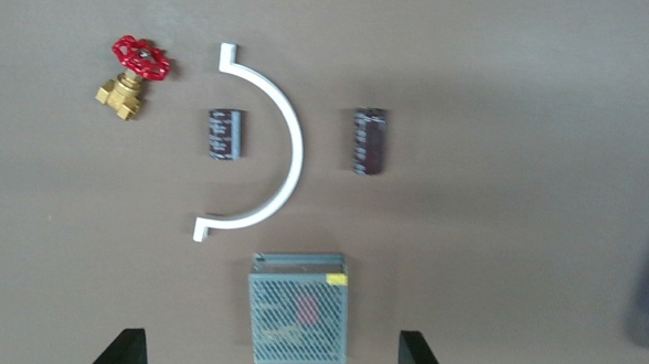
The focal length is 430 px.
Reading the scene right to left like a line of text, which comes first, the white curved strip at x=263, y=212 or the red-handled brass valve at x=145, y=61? the white curved strip
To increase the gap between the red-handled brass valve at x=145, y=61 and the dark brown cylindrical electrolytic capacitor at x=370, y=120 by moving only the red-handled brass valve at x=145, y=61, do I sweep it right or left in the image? left
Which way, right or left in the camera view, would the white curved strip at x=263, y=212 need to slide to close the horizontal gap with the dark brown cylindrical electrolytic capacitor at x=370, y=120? right
